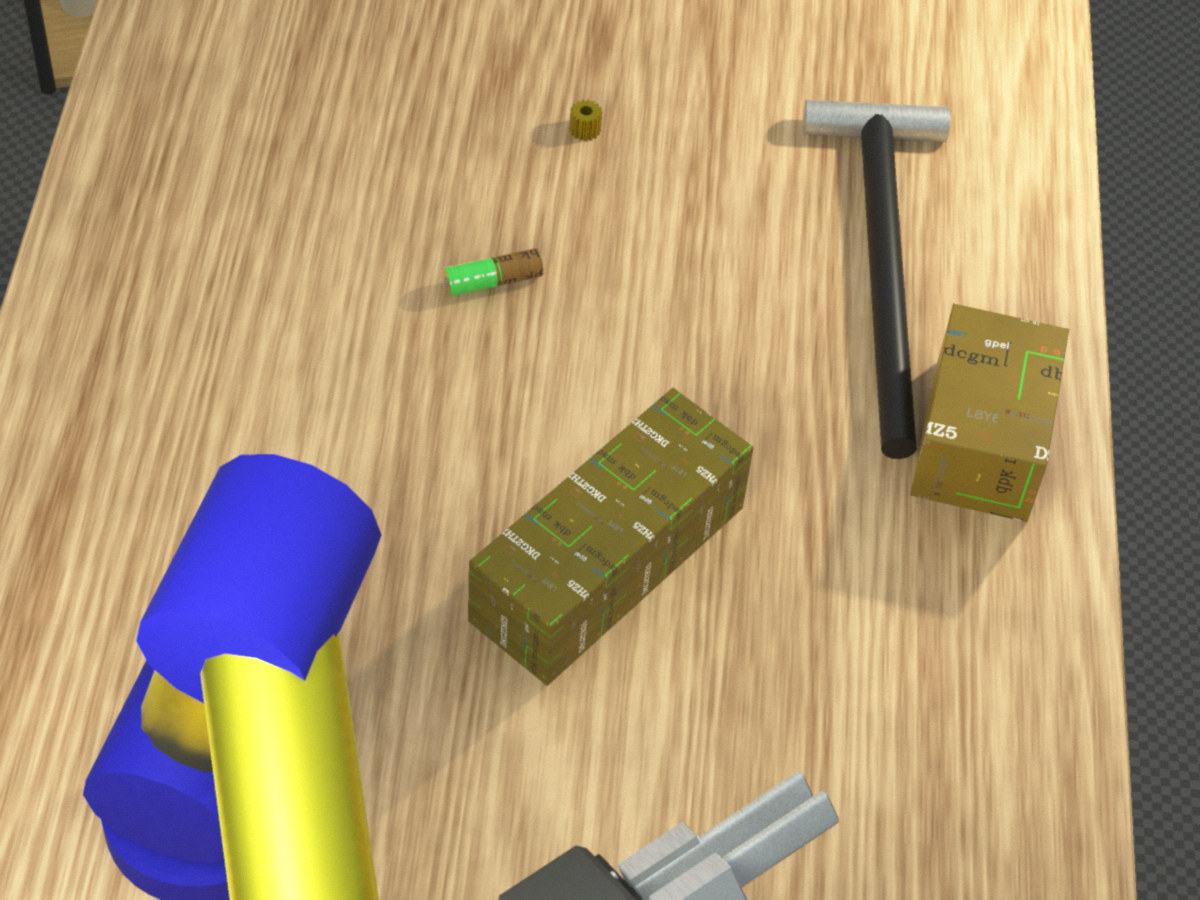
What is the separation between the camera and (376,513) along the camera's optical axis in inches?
62.91

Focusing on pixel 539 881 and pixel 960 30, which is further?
pixel 960 30

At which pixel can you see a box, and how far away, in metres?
[608,535], 1.510 metres

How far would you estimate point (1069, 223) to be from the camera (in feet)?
5.875

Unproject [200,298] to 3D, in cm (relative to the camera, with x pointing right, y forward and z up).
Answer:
(-28.6, 170.1, 10.9)

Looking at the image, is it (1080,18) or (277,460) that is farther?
(1080,18)

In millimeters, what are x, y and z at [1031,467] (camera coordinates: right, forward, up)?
(286, 1574, -12)

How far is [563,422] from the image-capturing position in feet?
5.421

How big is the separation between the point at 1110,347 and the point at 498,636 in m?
1.599

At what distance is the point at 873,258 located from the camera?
1732mm

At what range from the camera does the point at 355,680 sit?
4.986 ft

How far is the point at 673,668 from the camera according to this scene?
1538 mm

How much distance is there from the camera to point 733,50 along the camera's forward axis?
6.175 ft

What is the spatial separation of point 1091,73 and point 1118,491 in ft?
3.327

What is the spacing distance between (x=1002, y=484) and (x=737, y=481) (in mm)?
181

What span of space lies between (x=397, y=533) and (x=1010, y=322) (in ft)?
1.466

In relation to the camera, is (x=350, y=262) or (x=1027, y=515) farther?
(x=350, y=262)

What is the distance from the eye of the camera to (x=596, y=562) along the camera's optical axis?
58.95 inches
